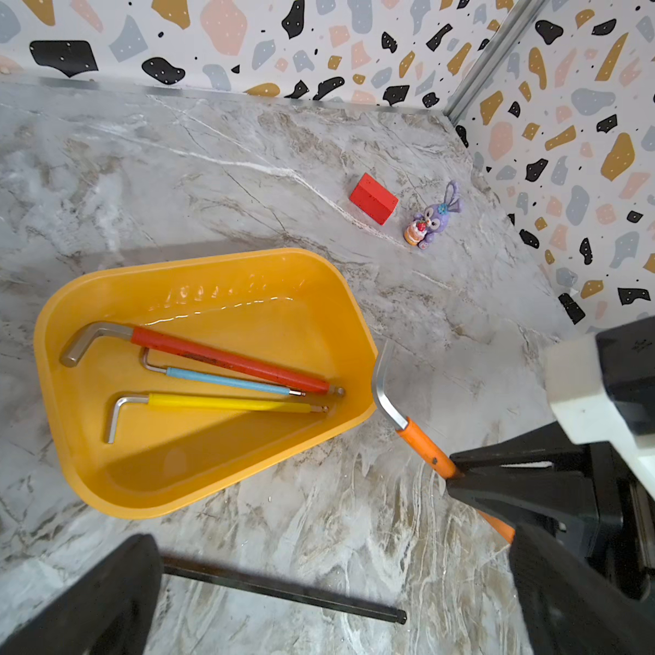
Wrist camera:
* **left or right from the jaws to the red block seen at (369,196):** right
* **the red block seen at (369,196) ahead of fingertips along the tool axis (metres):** 0.446
